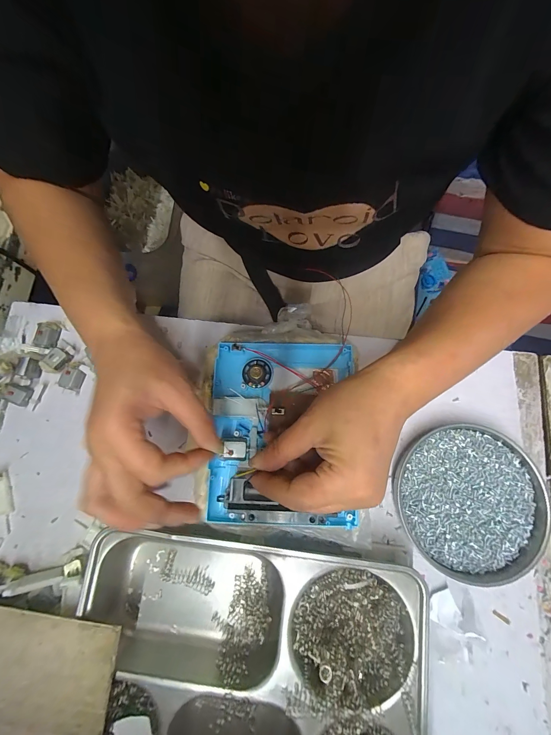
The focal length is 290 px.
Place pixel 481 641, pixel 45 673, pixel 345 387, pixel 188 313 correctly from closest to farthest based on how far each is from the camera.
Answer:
pixel 345 387 < pixel 45 673 < pixel 481 641 < pixel 188 313

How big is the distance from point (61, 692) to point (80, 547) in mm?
98

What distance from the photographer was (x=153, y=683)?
235mm

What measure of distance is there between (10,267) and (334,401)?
1.368ft

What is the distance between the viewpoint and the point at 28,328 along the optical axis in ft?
1.114

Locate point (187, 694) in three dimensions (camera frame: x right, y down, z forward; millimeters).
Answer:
(-69, 258, 232)

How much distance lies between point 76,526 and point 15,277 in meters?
0.303

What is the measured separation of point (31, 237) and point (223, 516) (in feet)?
0.970

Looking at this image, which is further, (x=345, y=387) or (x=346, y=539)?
(x=346, y=539)

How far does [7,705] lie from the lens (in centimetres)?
22.7

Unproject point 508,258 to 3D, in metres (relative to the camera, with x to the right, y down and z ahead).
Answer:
(0.199, -0.093, 0.251)

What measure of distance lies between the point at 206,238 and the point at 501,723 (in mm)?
584

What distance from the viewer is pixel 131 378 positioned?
0.639 ft

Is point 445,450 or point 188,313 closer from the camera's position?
point 445,450

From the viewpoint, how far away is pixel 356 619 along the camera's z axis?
24.2 cm

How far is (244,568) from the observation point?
27.7 cm

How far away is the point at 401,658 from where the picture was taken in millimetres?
234

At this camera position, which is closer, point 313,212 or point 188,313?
point 313,212

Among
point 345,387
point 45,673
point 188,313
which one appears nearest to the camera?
point 345,387

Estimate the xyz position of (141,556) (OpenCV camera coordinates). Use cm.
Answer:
(-12.7, 17.9, 27.9)

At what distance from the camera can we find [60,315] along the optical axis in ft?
1.137

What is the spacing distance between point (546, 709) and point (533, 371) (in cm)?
30.4

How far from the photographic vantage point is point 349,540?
25.8 centimetres
